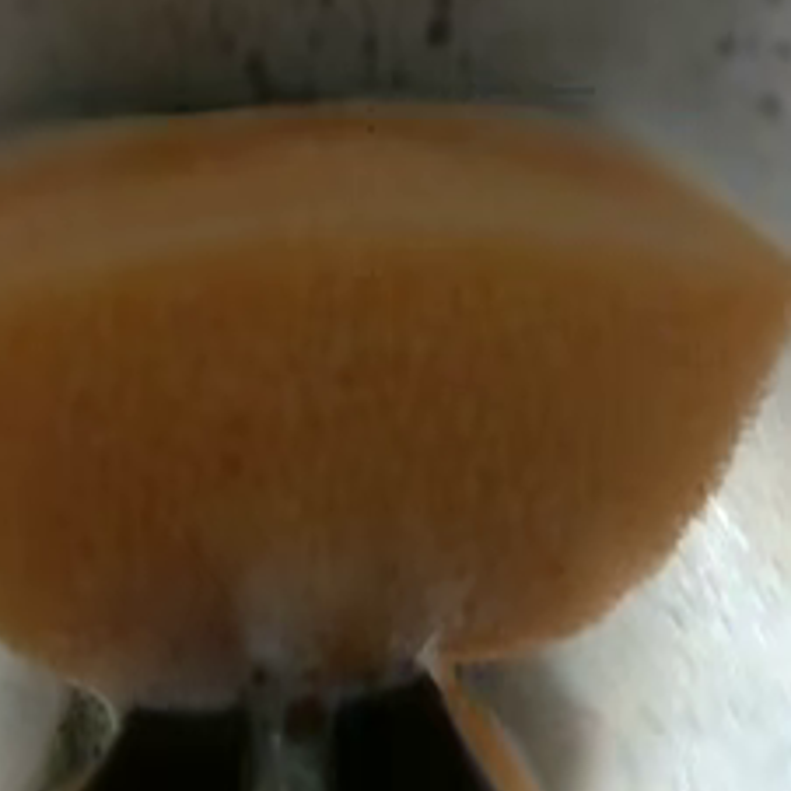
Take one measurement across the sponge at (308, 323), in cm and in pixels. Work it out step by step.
Physical size ≈ 3.7 cm
Edges: (289, 109), (342, 684)
Size in pixels = √((342 - 289)² + (684 - 109)²) = 577 px
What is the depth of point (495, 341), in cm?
6.5
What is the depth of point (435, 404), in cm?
6.5
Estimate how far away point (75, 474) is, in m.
0.063
